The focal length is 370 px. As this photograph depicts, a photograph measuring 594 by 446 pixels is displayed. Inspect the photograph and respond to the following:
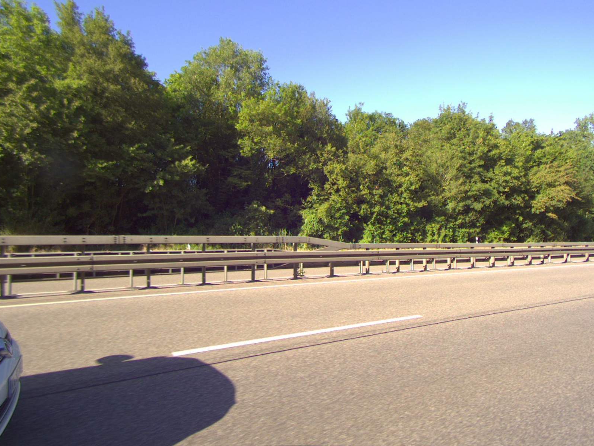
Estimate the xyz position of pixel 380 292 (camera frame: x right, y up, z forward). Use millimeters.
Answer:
(1842, -1467, 7999)

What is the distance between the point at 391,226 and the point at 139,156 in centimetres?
2202

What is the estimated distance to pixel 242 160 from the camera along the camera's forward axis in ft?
108

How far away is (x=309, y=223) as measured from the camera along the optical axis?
30242 mm

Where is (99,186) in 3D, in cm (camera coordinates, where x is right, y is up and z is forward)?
(-1251, 223, 2328)

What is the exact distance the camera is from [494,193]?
37.5m

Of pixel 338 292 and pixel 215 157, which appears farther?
pixel 215 157

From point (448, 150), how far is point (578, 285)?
107 feet

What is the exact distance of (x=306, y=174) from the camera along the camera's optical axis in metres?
36.5

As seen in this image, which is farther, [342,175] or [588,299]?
[342,175]

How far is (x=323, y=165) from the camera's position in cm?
3148

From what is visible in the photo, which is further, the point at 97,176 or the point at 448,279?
the point at 97,176

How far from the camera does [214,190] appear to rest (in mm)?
35431

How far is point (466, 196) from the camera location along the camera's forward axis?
127ft

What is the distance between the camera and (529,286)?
9.14 m

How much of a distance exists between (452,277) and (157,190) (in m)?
19.4

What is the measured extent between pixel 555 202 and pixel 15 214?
158ft

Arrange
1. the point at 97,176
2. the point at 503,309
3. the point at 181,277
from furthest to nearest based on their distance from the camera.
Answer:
the point at 97,176 → the point at 181,277 → the point at 503,309

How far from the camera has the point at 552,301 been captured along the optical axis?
7.48m

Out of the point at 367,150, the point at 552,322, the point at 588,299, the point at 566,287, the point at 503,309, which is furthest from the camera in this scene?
the point at 367,150

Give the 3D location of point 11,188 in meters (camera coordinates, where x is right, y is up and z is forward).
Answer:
(-15.81, 1.83, 20.44)

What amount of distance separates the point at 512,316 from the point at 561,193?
1649 inches

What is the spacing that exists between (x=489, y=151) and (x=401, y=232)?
13.7m
